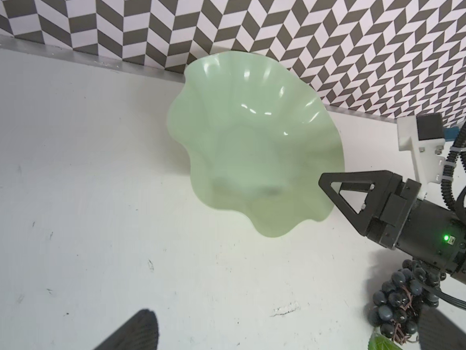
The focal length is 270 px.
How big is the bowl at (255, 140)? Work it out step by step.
True span ≈ 22.1 cm
Edges: (219, 52), (294, 227)
Apparent span = √((294 − 219)² + (227 − 52)²) = 190 px
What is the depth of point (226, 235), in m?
0.31
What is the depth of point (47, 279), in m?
0.22
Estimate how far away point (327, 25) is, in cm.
35.5
